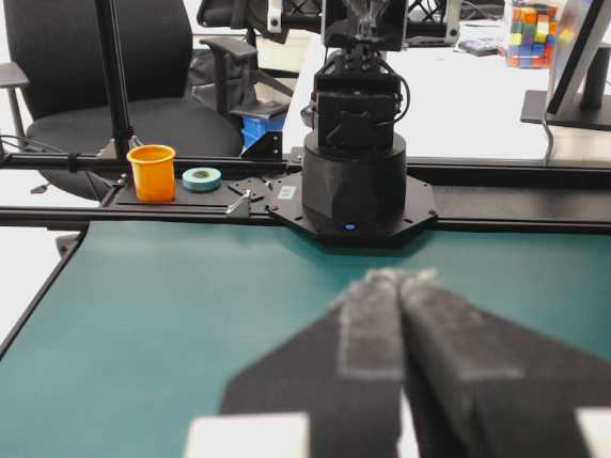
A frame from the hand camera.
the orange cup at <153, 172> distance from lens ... 80.6 cm
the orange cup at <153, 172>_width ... 4.8 cm
